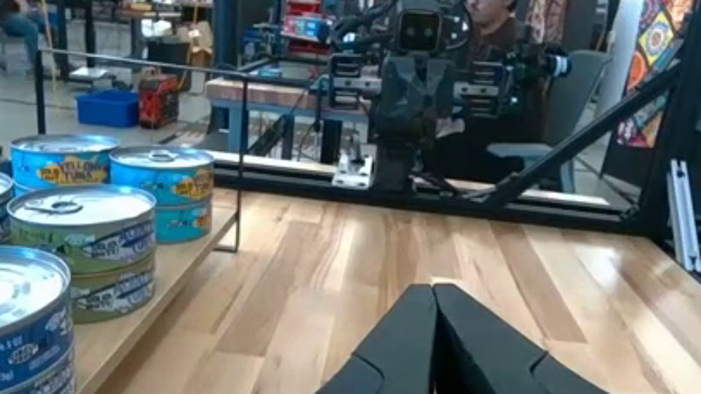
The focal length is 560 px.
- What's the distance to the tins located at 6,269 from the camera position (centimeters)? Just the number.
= 28.2
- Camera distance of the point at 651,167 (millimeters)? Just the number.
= 721
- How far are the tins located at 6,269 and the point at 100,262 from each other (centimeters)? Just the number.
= 6.9
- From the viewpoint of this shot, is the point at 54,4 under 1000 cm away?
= Yes
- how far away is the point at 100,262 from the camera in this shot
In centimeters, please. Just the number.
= 34.9
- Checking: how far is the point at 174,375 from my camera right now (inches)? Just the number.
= 15.0
